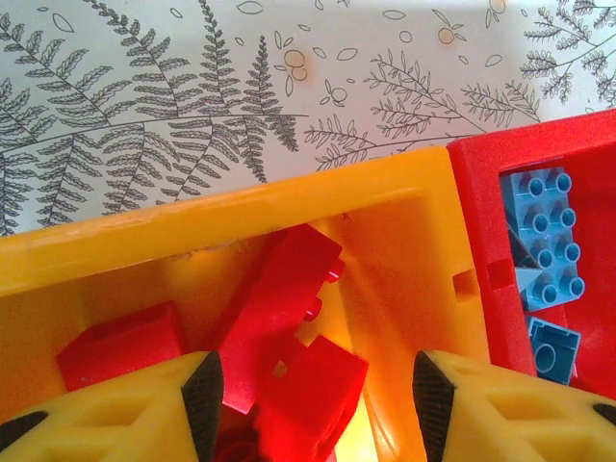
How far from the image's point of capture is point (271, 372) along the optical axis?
122mm

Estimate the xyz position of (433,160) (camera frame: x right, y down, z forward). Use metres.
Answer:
(0.029, -0.017, 0.089)

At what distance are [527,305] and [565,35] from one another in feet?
0.495

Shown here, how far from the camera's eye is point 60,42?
0.134 metres

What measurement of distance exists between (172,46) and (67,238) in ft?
0.355

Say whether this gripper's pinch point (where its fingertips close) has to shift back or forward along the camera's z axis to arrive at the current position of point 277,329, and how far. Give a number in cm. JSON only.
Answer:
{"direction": "forward", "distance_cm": 2.9}

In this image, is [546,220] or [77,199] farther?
[546,220]

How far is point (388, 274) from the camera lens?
11.4cm

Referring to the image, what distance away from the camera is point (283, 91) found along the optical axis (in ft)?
0.518

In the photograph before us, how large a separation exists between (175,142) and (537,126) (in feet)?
0.401

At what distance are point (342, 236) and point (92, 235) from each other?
0.302 ft

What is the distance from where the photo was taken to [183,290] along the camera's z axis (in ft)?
0.463

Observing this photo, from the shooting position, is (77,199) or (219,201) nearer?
(219,201)

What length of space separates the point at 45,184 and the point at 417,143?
0.153 m

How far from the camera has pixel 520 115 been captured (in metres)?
0.194

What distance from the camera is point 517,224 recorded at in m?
0.167

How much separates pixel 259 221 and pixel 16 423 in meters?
0.053

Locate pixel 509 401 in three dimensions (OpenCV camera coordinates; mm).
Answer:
(38, 32, 70)

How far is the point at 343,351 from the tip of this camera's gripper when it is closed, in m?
0.036

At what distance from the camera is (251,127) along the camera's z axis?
15.4 centimetres

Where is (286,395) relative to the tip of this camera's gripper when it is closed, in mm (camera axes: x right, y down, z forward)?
(-10, 18, 26)

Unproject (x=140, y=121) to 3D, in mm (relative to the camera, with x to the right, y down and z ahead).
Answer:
(-65, -42, 142)

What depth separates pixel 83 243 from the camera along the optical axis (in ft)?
0.221

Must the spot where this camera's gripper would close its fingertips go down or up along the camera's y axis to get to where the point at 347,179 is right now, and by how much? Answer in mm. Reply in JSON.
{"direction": "up", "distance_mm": 46}

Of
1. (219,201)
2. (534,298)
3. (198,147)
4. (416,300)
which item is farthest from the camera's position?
(534,298)

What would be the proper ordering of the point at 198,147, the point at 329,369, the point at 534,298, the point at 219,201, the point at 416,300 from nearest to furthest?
the point at 219,201 < the point at 416,300 < the point at 329,369 < the point at 198,147 < the point at 534,298

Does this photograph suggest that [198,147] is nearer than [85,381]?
No
